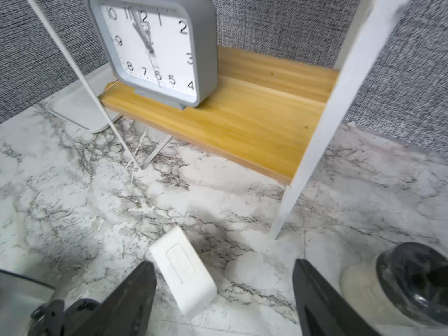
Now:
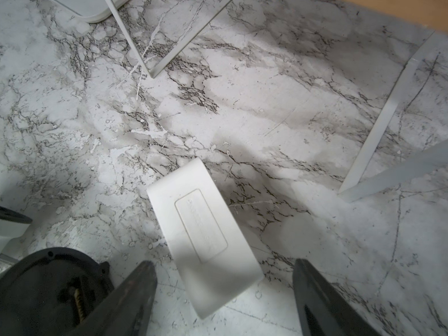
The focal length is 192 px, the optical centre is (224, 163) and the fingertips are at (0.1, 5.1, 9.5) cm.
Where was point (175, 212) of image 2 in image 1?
[166, 258]
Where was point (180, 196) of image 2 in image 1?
[168, 249]
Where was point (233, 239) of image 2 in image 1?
[199, 268]
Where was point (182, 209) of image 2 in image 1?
[170, 255]
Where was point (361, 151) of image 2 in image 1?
[280, 205]
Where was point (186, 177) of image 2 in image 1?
[171, 237]
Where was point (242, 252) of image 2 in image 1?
[204, 274]
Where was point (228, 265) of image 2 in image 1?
[197, 281]
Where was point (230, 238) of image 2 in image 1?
[197, 268]
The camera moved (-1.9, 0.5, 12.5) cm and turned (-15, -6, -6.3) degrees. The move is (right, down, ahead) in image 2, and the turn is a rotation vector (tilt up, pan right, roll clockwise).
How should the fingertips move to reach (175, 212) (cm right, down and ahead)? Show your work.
In image 1: (166, 258)
Lens distortion: small, but non-square pixels can throw off triangulation
Depth by eye ≈ 11.7 cm
Right of the camera ≈ -3.0 cm
Down from the camera ≈ 2.7 cm
Offset = (right, down, depth) − fingertips = (-3.0, 2.7, 11.7) − (0.1, 5.1, 9.5) = (-3.1, -2.4, 2.2) cm
Would closing now pinch that exact spot? no
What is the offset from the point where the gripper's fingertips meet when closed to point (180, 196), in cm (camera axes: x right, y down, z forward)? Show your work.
In image 1: (168, 249)
Lens distortion: small
With the camera's turn undone = (168, 249) rotated by (15, 6, 6.3) degrees = (187, 188)
Shift in y = 188 − 196 = -8 px, too small to triangulate
Depth by eye ≈ 12.0 cm
Right of the camera ≈ -2.7 cm
Down from the camera ≈ 1.9 cm
Offset = (right, down, depth) − fingertips = (-2.7, 1.9, 12.0) − (0.1, 5.1, 9.5) = (-2.8, -3.2, 2.5) cm
Would closing now pinch that exact spot? no
